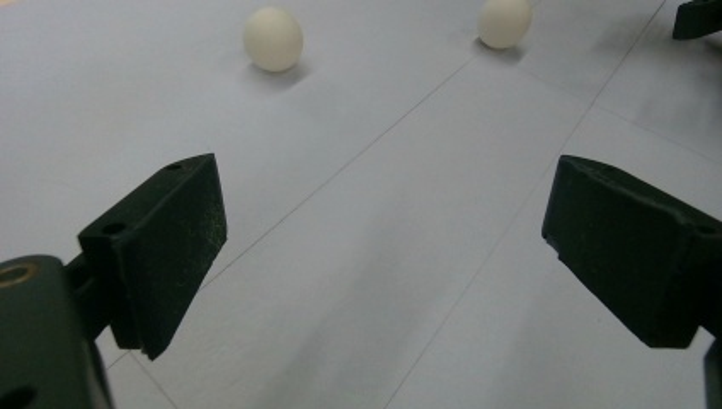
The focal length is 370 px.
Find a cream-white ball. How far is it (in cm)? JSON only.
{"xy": [271, 31], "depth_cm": 23.3}
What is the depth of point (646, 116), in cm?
26.5
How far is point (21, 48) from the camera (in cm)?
25.0
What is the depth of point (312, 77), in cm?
25.7
